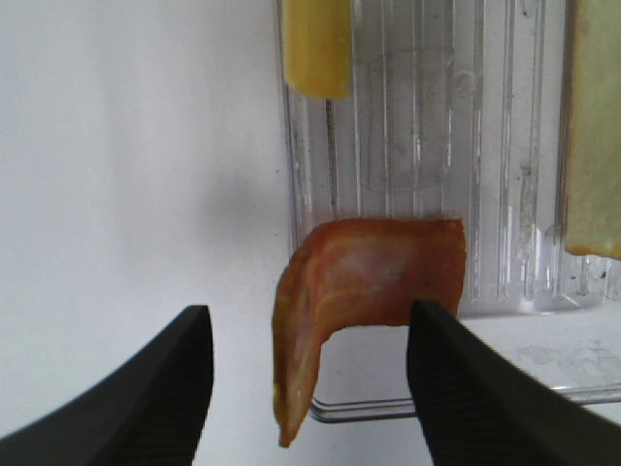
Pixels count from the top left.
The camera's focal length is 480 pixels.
Operator: How far is the spot at pixel (87,369) from me, looking through this camera? Round it. Write numbers in words.
Robot: nineteen centimetres
Operator: For this image, determine the depth of the spot at pixel (516,254). Round it. Write numbers in words.
Robot: nineteen centimetres
Operator: which is nearer, the spot at pixel (418,256) or the spot at pixel (462,442)
Robot: the spot at pixel (462,442)
Operator: Find the distance between the spot at pixel (372,339) and the camera. Round it. Write numbers in words.
Robot: twenty centimetres
